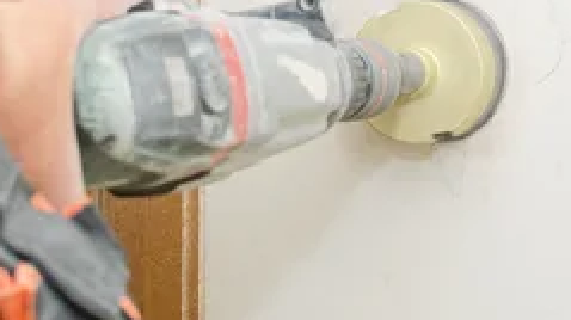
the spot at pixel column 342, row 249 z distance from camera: 1.35 metres
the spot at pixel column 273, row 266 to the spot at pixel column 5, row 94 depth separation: 0.58 metres
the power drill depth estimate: 1.04 metres
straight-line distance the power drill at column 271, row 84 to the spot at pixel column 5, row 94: 0.25 metres
